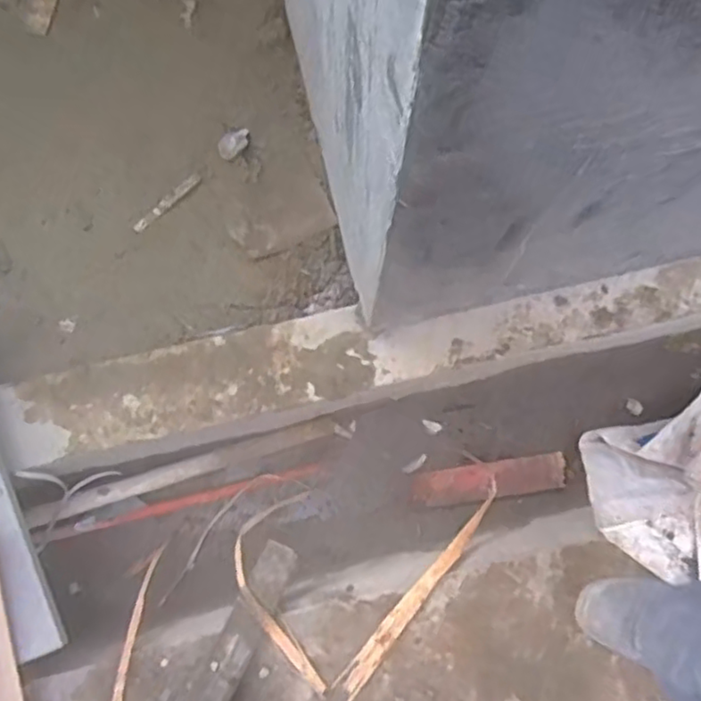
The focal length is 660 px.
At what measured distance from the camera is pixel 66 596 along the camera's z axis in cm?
112.5

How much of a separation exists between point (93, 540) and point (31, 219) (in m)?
0.567

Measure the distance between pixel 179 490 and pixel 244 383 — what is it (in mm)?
303

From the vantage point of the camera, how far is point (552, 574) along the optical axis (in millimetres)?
1010

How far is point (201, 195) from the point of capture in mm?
1126

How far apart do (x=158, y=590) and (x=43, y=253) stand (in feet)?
2.026

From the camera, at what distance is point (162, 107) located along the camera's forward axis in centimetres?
116.6

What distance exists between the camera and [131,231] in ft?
3.651

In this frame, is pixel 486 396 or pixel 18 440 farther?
pixel 486 396

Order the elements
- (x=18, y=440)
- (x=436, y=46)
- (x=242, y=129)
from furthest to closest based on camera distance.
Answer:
(x=242, y=129), (x=18, y=440), (x=436, y=46)

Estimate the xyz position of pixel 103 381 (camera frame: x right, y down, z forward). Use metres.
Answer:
(-0.385, 0.048, 1.032)

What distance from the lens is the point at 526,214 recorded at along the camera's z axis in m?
0.672

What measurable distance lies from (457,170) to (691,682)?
1.491 feet

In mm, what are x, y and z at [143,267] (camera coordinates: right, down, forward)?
(-343, -138, 1096)

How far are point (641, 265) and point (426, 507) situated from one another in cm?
55.7

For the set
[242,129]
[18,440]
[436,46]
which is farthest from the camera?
[242,129]

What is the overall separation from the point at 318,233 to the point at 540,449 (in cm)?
56.9

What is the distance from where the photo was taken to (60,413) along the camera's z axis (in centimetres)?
102.0

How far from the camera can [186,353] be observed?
1.034 meters

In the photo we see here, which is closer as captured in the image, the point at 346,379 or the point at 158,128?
the point at 346,379

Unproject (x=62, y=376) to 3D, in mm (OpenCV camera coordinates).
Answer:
(-450, 41, 1036)

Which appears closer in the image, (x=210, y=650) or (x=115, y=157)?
(x=210, y=650)

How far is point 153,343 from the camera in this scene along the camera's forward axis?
1062 millimetres
